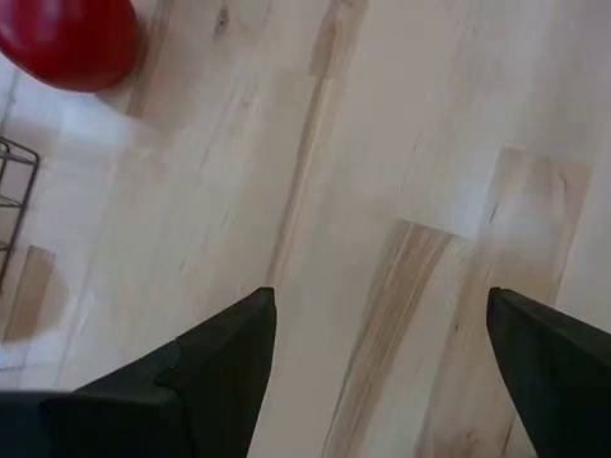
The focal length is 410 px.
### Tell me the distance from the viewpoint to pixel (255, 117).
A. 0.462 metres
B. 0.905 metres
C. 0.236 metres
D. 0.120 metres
C

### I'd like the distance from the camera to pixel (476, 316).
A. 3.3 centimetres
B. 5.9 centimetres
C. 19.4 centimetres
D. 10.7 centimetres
C

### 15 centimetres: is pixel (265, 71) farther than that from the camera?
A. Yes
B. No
A

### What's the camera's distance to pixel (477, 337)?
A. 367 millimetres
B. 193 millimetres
B

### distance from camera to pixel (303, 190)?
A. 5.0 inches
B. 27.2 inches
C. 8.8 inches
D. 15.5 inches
C

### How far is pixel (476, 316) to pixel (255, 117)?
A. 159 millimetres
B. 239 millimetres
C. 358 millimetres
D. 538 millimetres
A

